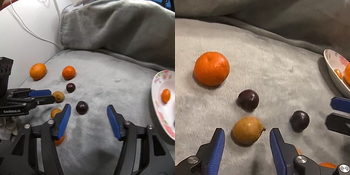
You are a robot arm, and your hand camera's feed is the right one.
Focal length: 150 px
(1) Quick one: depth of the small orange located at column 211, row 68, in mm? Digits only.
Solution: 149
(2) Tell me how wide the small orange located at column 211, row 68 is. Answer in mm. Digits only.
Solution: 41
